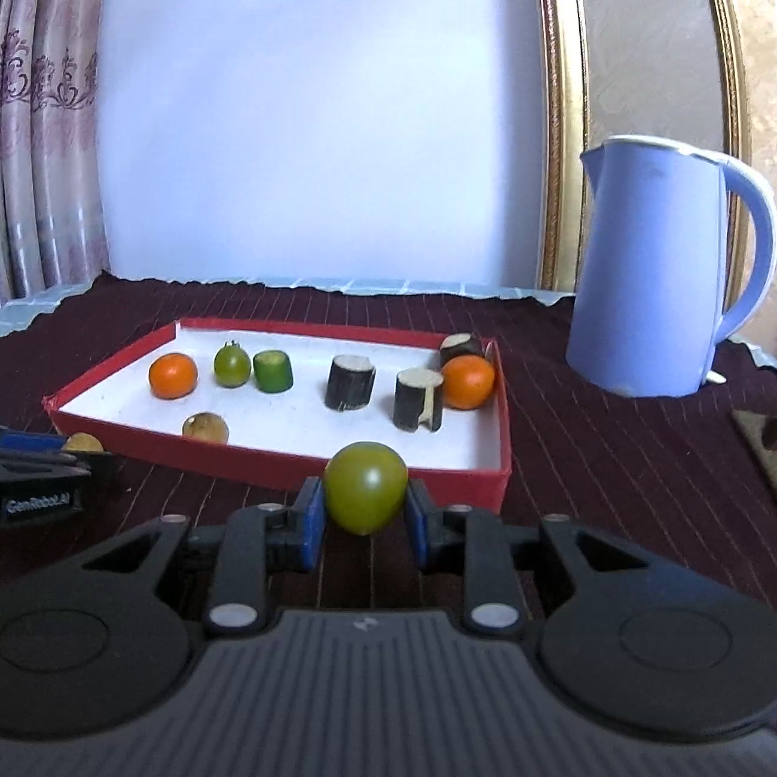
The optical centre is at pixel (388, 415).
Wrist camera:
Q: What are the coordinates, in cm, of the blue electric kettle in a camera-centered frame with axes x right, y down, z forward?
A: (24.2, -5.0, 32.1)
